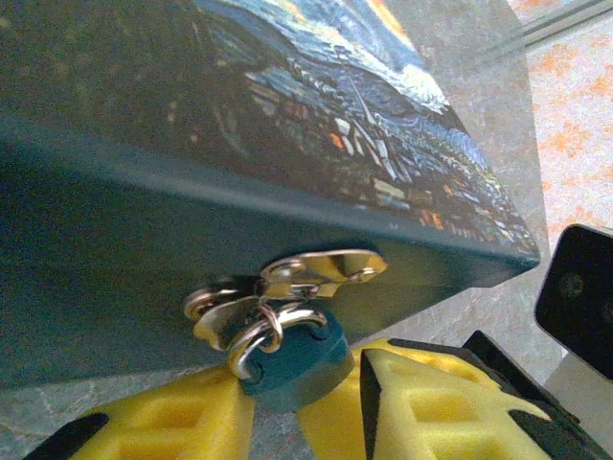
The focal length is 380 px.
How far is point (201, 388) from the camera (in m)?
0.074
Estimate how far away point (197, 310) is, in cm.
7.1
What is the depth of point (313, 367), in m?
0.076
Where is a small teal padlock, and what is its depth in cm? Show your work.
Position in the image: (288, 379)
Edge pixels: (242, 386), (341, 329)
Size in pixels = sqrt((341 - 242)^2 + (386 - 329)^2) = 114 px
Real size ≈ 2.4 cm
Distance = focal length * real size / size in pixels = 380 * 2.4 / 114 = 8.0 cm
